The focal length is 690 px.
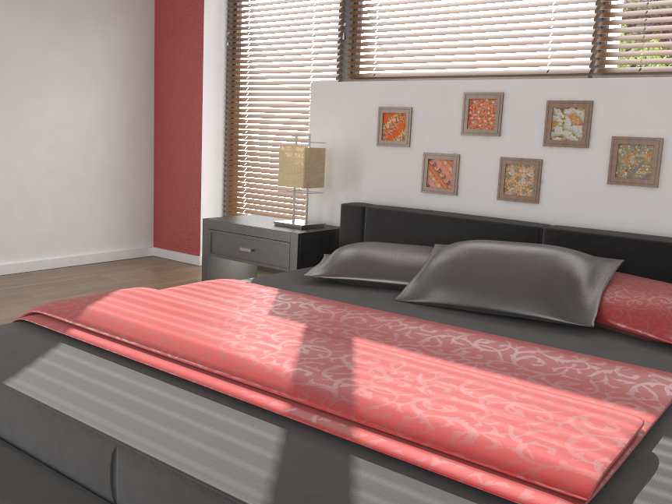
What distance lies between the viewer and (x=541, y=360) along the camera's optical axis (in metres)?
1.83

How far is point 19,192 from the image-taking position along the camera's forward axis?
414 cm

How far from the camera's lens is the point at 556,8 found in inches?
131

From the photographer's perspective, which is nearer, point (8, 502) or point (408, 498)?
point (408, 498)

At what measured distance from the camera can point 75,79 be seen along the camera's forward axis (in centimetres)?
433

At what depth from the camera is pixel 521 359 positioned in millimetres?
1837

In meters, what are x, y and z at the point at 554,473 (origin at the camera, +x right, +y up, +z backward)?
(0.37, -0.38, -1.18)

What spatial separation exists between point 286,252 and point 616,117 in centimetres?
165

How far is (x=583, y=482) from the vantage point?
1.16 meters

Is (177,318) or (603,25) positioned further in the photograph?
(603,25)

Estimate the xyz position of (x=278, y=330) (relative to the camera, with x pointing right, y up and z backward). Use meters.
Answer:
(-0.16, -0.22, -1.93)

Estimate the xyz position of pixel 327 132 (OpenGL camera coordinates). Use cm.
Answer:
(-5, 66, -381)

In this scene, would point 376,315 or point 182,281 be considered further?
point 182,281

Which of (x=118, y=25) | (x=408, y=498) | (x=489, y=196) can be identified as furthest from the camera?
(x=118, y=25)

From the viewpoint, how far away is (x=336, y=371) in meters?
1.62

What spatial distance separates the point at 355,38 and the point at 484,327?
7.48 ft

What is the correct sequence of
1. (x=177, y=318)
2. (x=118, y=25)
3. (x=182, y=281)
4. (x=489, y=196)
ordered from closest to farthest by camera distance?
(x=177, y=318)
(x=489, y=196)
(x=182, y=281)
(x=118, y=25)

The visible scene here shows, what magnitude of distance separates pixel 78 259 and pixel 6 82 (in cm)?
117

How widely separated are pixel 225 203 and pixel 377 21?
1.62 m

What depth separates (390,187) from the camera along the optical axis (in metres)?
3.60

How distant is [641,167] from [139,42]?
11.0 ft

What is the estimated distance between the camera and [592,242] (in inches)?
111

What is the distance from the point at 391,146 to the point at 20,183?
89.0 inches
